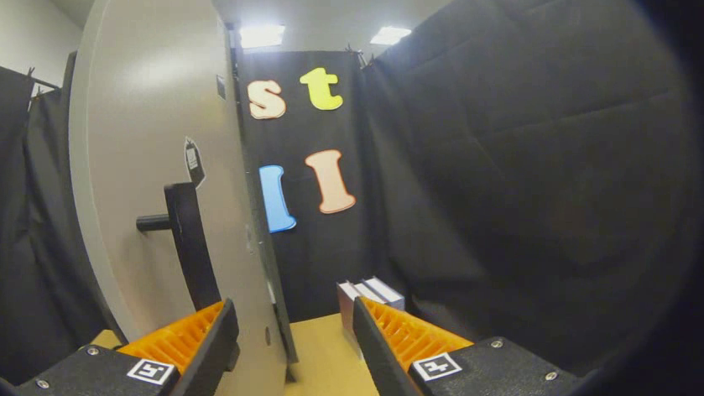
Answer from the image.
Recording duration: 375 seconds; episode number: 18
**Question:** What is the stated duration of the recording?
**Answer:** The stated duration of the recording is 375 seconds.

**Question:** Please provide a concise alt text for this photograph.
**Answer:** A two-jawed gripper is positioned near a large grey door with a dark handle, with decorative letters hung in the background.

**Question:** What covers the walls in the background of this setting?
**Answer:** The walls in the background are covered with black fabric curtains.

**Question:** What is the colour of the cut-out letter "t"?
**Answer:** Yellow

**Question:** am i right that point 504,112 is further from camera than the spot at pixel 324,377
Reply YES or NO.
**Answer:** YES.

